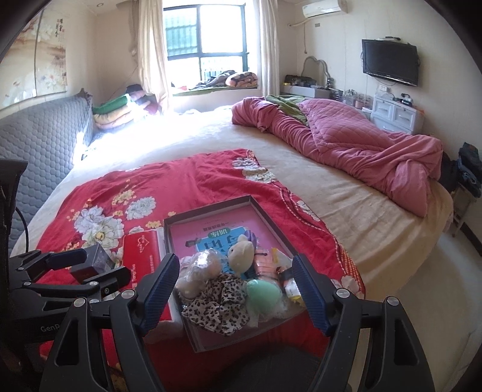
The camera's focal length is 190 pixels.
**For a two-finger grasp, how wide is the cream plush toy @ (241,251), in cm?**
4.3 centimeters or so.

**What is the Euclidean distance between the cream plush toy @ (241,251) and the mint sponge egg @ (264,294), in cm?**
They're about 7.5 centimeters apart.

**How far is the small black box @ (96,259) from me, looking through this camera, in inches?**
11.3 inches or so.

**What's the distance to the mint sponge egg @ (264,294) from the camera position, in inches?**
I'd estimate 8.7 inches.

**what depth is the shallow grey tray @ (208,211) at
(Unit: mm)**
About 447 millimeters from the camera.

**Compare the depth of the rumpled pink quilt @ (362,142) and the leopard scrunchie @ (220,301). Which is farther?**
I think the rumpled pink quilt.

